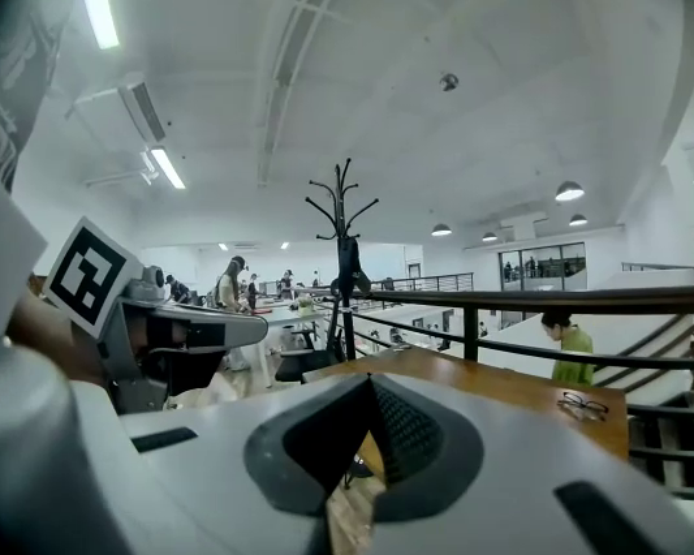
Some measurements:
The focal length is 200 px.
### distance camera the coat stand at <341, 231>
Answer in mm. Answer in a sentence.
The range from the camera to the coat stand at <341, 231> is 987 millimetres.

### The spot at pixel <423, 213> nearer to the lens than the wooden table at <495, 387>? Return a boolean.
False

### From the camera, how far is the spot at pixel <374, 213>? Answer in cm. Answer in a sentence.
The camera sees the spot at pixel <374, 213> at a depth of 487.9 centimetres.

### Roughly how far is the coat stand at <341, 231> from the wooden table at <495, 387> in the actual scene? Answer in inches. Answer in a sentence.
The distance separating the coat stand at <341, 231> and the wooden table at <495, 387> is roughly 36.5 inches.

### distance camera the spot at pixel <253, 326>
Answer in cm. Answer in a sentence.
From where the picture was taken, the spot at pixel <253, 326> is about 18.7 centimetres away.

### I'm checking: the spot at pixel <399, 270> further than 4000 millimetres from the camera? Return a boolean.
True

